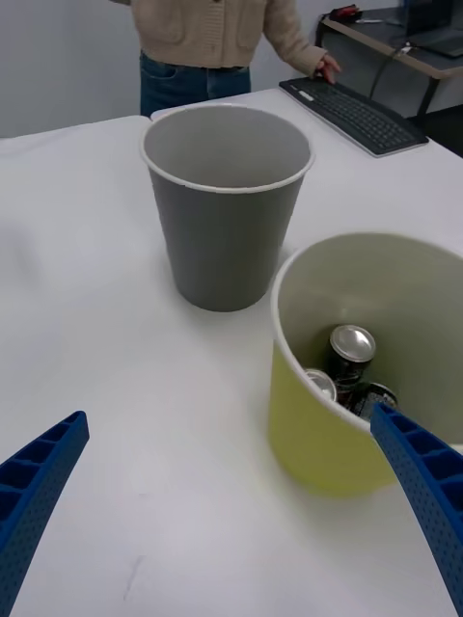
Tell me the actual length of the gray bin seen at column 228, row 240. -> 0.271m
width of the gray bin seen at column 228, row 240? -> 0.175m
How far from the gray bin seen at column 228, row 240 is the green bin seen at column 317, row 433? -> 0.247m
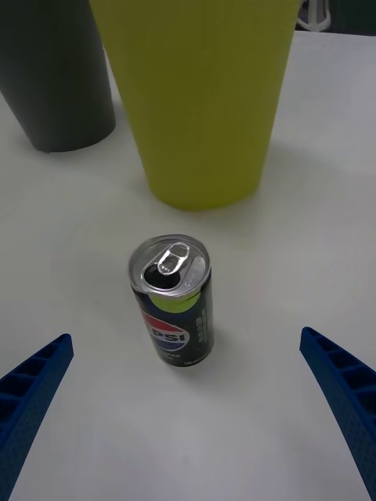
width of the can? -> 0.049m
How far from the green bin seen at column 204, row 102 is the can seen at column 171, row 301? -> 0.186m
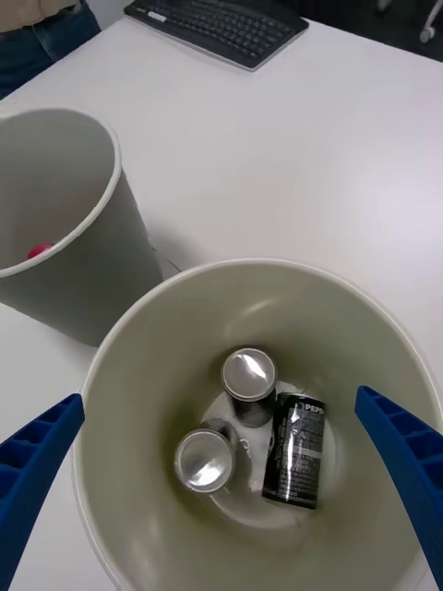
width of the dark can? -> 0.050m
How far from the gray bin seen at column 82, row 277 is the dark can seen at column 295, row 449? -> 0.256m
